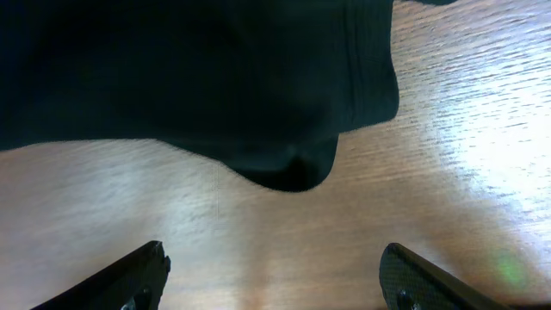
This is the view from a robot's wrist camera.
(1) how far in front of the tool tip is the black garment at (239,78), along the approach
Report lengths in inches.
Solution: 2.2 inches
(2) Up or down, and how much, to bring the fingers in line with the black garment in the wrist camera picture, in inches?
Solution: up: 2.0 inches
(3) Sideways adjustment for the black garment, in inches?
Solution: left: 0.6 inches
